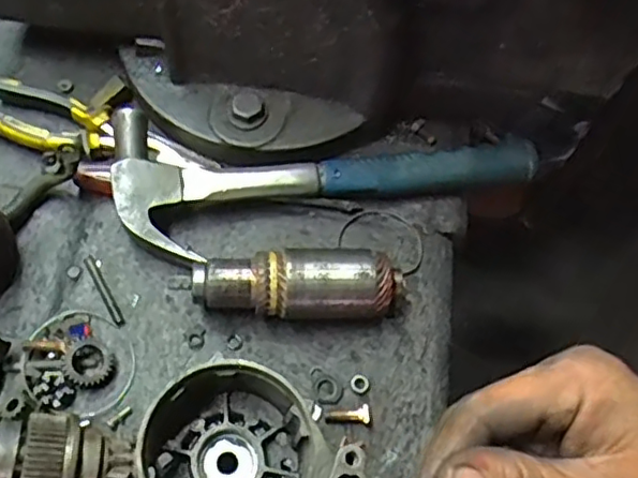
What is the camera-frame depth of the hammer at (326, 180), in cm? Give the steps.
Opposite edges: (116, 150), (530, 180)
Physical size across the view ≈ 32.8 cm
Size in the image = √((530 − 116)² + (180 − 150)²) = 415 px
Focal length ≈ 670 px
Depth = focal length × physical size ÷ size in the image = 670 × 32.8 ÷ 415 = 53.0 cm
